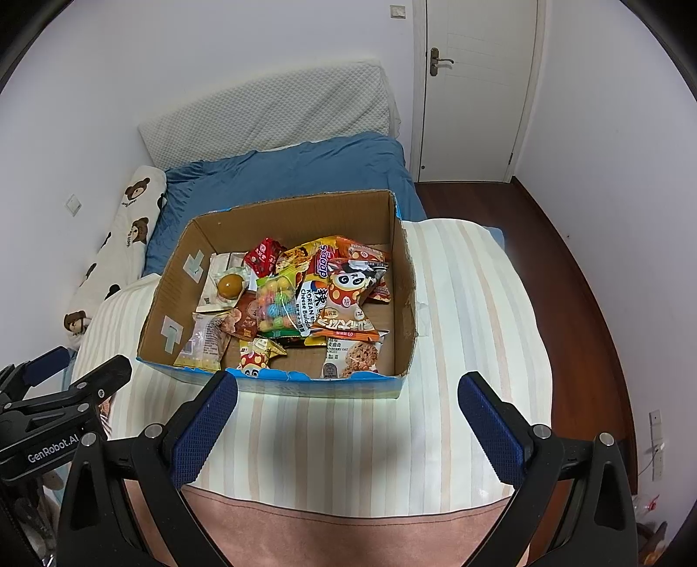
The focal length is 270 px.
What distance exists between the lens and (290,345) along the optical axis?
34.3 cm

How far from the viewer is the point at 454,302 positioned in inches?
13.88

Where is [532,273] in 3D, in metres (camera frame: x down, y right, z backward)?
(-0.120, 1.055, -1.267)

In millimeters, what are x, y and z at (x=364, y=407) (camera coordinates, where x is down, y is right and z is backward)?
(133, 21, -300)

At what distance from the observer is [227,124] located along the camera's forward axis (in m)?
1.18

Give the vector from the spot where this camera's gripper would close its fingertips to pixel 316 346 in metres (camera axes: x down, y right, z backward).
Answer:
(0.031, -0.039, -0.217)

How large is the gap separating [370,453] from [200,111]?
5.485 feet

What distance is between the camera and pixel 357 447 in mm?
276

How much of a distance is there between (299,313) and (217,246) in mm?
217

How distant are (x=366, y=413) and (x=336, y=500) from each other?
115mm

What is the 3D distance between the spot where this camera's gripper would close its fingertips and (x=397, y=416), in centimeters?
19.9

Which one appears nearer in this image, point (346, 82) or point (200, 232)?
point (200, 232)

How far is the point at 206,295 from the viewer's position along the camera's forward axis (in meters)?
0.39

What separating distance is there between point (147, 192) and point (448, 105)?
1764 millimetres

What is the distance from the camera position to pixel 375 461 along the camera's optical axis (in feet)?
0.87

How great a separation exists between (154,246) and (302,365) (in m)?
1.10

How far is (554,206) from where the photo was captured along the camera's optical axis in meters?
1.33

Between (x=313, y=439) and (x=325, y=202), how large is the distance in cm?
30.6

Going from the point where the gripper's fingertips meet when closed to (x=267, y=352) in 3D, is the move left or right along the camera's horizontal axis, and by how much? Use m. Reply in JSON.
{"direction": "left", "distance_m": 0.097}

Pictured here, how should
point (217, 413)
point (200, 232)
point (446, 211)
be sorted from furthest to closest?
point (446, 211)
point (200, 232)
point (217, 413)

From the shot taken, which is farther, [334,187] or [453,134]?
[453,134]

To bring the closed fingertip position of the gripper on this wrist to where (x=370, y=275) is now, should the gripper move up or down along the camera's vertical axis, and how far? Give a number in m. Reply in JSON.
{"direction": "up", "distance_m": 0.058}

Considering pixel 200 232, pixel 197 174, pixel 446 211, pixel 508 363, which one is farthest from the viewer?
pixel 446 211

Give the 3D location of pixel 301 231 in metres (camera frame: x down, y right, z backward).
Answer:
(-0.096, -0.068, -0.401)

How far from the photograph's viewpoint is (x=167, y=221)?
1.08 metres

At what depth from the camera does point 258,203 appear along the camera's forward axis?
14.20 inches

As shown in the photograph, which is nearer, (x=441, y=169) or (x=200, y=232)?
(x=200, y=232)
